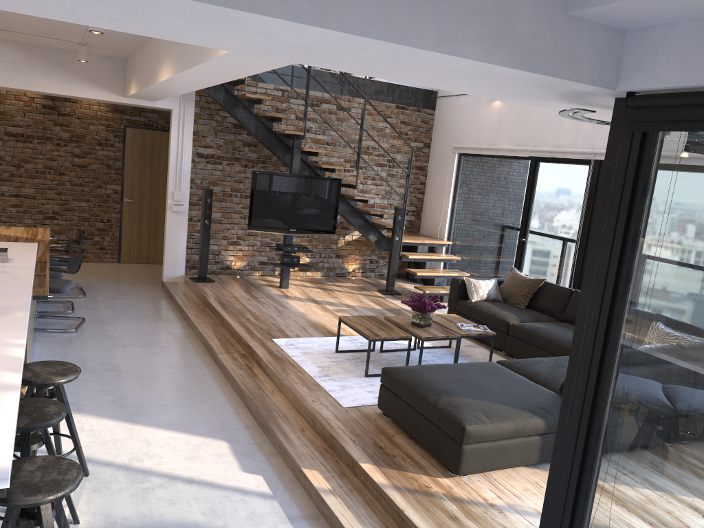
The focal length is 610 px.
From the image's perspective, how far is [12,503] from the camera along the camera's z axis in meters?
2.18

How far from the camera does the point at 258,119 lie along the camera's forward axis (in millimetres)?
7792

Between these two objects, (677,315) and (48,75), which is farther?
(48,75)

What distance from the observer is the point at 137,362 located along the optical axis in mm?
5403

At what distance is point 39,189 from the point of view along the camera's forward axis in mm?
8882

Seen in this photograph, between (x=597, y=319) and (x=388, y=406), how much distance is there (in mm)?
2273

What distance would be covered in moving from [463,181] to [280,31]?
7.54 metres

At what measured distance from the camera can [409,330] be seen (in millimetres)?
5332

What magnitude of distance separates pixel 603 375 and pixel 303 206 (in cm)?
598

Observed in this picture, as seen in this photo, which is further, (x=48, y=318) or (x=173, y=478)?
(x=48, y=318)

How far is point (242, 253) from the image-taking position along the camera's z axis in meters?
8.58

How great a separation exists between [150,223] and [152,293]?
214cm

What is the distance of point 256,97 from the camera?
732 centimetres

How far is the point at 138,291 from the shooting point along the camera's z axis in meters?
7.95

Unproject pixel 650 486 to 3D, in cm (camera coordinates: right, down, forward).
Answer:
(98, 70, 201)

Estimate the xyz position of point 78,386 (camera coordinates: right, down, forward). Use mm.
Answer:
(-2130, 883, 4751)

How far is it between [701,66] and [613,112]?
423 mm

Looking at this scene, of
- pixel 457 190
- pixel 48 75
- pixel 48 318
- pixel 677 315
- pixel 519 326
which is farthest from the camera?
pixel 457 190

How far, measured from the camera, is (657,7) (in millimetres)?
1653

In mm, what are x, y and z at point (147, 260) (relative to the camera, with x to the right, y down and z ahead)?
(-3270, -210, 9745)

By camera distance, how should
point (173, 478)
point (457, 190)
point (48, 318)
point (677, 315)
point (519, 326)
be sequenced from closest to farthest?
point (677, 315) → point (173, 478) → point (519, 326) → point (48, 318) → point (457, 190)

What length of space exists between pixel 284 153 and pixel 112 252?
3.42m

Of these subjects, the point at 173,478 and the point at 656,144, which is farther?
the point at 173,478
